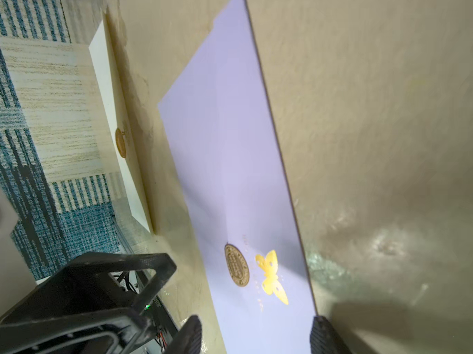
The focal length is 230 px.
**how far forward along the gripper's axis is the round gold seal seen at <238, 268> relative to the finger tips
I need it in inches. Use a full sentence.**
Depth-wise, along the approach, the round gold seal seen at <238, 268> lies in front of the fingers by 1.9in.

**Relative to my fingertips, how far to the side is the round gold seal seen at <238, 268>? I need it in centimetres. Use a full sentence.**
Measured sideways from the fingers, the position of the round gold seal seen at <238, 268> is 1.2cm to the left.

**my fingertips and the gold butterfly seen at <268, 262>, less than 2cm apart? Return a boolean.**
False

